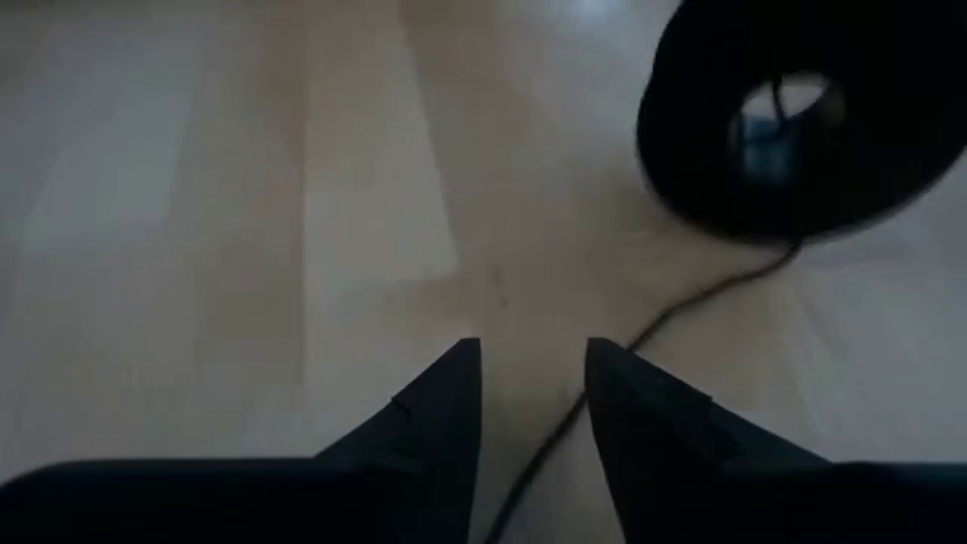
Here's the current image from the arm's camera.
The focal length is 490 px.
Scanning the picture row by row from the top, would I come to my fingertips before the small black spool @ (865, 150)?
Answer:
No
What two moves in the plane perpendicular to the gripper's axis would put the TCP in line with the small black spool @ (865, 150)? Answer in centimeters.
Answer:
Right by 7.7cm, up by 4.3cm
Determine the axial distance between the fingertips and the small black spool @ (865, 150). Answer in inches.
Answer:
~0.8in
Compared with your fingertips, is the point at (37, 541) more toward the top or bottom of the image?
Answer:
Bottom
